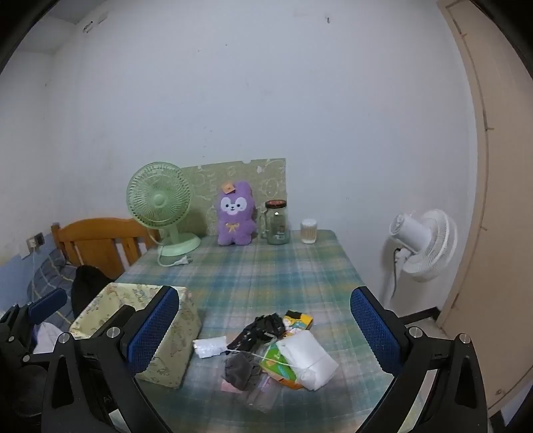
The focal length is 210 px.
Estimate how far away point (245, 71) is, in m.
0.58
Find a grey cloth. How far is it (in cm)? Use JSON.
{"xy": [241, 370], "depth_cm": 21.4}
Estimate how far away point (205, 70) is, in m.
0.58
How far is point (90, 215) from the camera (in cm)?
79.6
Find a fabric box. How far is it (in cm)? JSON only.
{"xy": [167, 367], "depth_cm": 20.8}
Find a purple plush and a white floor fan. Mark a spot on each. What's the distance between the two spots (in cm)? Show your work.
Purple plush: at (236, 206), depth ≈ 69.1 cm
White floor fan: at (428, 241), depth ≈ 56.5 cm
Difference in the image plane ≈ 69.6 cm
Depth difference = 69.1 − 56.5 = 12.6 cm
Distance = √(difference in the image plane² + depth difference²) = √(69.6² + 12.6²) = 70.7 cm
